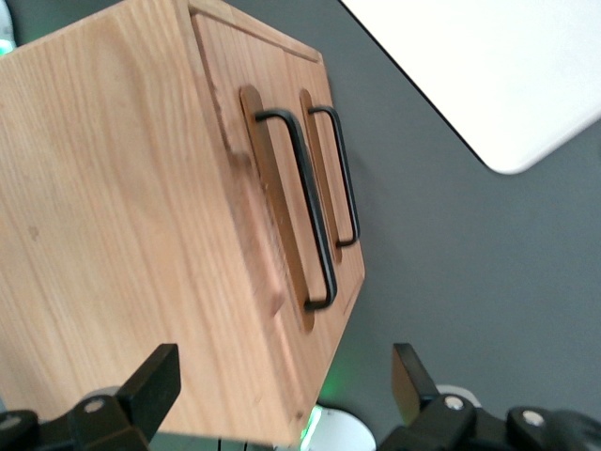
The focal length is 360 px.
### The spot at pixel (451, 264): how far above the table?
0.0 inches

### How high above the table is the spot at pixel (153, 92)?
13.3 inches

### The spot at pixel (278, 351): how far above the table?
13.0 inches

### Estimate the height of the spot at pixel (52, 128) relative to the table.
13.3 inches

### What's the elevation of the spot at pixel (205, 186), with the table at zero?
13.3 inches

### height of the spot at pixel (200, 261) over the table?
13.3 inches

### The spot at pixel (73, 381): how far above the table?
13.3 inches

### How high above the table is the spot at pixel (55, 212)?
13.4 inches

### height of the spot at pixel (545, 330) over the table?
0.0 inches

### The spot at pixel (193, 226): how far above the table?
13.3 inches

